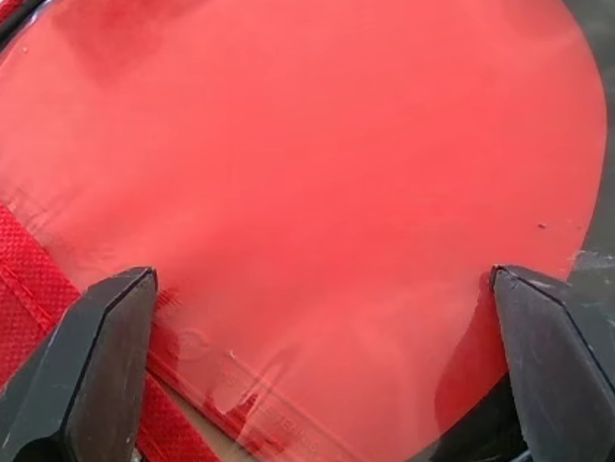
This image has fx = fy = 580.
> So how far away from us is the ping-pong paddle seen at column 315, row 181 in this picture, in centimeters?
13.5
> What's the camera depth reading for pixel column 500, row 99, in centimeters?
14.2
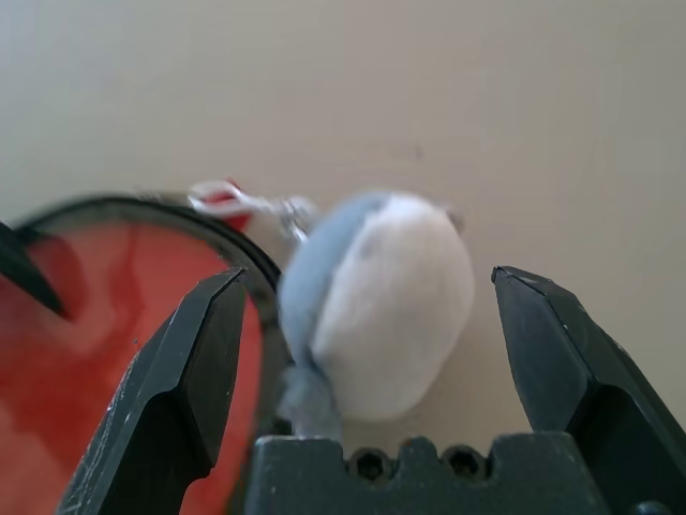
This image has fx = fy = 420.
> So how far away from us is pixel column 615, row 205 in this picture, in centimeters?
22.6
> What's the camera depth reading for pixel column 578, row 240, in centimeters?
21.3
